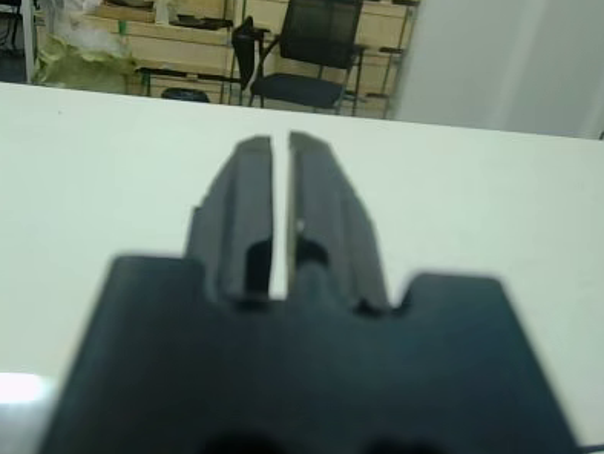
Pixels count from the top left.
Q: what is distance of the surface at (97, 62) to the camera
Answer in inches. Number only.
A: 84.7
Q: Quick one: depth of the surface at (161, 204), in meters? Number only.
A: 0.352
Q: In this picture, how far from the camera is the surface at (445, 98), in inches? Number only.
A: 114.2
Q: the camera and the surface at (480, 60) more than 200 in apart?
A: no
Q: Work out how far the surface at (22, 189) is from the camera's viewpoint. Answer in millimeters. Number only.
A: 340
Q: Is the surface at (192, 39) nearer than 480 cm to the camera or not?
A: yes
